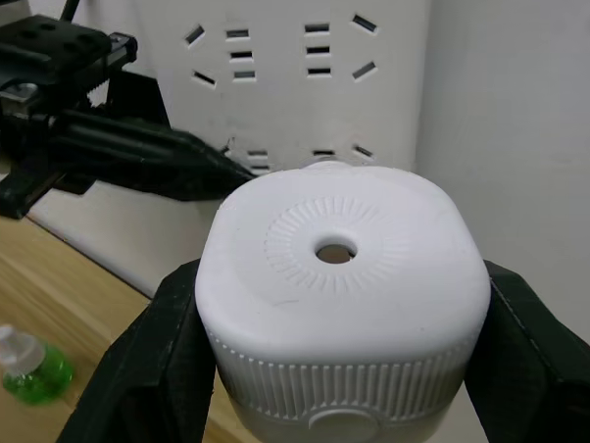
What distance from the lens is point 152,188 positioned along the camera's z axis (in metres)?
0.14

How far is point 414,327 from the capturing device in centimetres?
6.2

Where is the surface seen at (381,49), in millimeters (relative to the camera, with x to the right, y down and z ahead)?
(30, -60, 133)

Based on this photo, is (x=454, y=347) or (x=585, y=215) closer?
(x=454, y=347)

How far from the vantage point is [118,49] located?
0.538ft

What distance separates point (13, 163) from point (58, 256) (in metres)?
0.37

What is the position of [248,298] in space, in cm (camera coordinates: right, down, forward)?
(-0.8, 1.4, 6.7)

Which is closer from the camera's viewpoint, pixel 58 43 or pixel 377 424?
pixel 377 424

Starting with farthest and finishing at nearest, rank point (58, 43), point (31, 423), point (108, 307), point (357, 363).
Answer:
1. point (108, 307)
2. point (31, 423)
3. point (58, 43)
4. point (357, 363)

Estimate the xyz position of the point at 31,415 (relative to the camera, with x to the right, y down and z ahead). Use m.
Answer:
(-0.212, 0.156, 0.305)

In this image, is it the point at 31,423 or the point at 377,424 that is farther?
the point at 31,423

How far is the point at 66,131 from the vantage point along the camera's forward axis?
134 mm

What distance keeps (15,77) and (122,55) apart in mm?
52

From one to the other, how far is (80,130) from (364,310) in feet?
0.40

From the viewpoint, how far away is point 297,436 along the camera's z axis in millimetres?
73

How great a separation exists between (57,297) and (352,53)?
16.01 inches

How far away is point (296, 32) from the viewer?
0.434 ft

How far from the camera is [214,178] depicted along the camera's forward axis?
14.6 centimetres

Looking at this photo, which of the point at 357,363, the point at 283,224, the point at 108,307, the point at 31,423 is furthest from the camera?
the point at 108,307

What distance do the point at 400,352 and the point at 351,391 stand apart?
0.037 ft

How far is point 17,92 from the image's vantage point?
0.403 feet

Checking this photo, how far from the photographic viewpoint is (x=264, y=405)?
2.76 inches

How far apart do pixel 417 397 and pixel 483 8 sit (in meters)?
0.13
